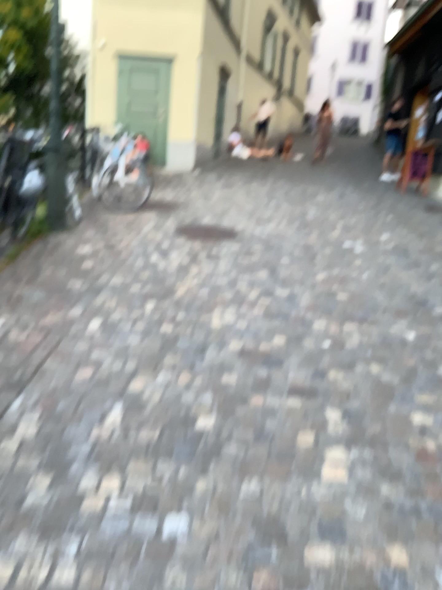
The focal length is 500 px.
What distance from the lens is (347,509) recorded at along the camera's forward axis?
1.82m

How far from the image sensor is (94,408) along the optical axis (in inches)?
92.3

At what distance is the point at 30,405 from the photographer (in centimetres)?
234

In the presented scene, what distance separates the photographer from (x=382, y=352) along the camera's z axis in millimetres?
3145

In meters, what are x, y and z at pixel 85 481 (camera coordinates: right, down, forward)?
(-0.51, 0.72, 1.87)

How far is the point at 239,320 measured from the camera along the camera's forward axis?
349 centimetres

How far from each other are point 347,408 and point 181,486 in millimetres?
997

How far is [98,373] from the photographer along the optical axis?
8.71 feet

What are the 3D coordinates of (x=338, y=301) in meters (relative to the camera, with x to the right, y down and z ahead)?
(0.96, 0.11, 4.03)

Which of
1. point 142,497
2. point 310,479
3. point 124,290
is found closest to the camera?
point 142,497

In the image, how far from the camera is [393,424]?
2.37 metres

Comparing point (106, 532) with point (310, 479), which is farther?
point (310, 479)

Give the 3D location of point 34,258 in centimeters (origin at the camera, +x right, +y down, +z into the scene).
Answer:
(-169, -28, 453)

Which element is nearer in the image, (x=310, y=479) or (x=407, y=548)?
(x=407, y=548)

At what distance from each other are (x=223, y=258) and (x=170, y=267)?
655 mm

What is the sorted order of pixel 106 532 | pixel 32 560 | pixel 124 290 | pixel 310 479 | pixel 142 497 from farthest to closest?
pixel 124 290 > pixel 310 479 > pixel 142 497 > pixel 106 532 > pixel 32 560

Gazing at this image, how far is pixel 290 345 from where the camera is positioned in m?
3.16

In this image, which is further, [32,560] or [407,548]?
[407,548]

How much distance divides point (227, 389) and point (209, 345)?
1.71ft

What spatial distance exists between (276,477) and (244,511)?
24 centimetres

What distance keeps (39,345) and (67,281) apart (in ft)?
3.79

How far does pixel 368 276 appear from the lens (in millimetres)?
4770

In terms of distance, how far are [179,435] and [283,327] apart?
144cm
